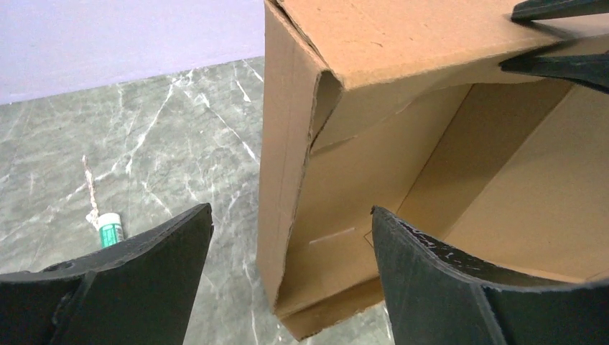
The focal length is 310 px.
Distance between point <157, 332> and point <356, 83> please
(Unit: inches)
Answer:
The estimated distance from point <356, 83> to point <157, 332> is 4.0 in.
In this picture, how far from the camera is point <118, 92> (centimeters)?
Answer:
Looking through the camera, point <118, 92> is about 43.1 cm away.
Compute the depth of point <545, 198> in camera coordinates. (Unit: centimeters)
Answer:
The depth of point <545, 198> is 23.0 cm.
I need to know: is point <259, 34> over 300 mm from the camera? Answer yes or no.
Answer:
yes
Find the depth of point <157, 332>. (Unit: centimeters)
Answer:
In camera coordinates, point <157, 332> has a depth of 9.4 cm.
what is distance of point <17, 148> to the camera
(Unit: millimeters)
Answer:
In camera coordinates, point <17, 148> has a depth of 354 mm.
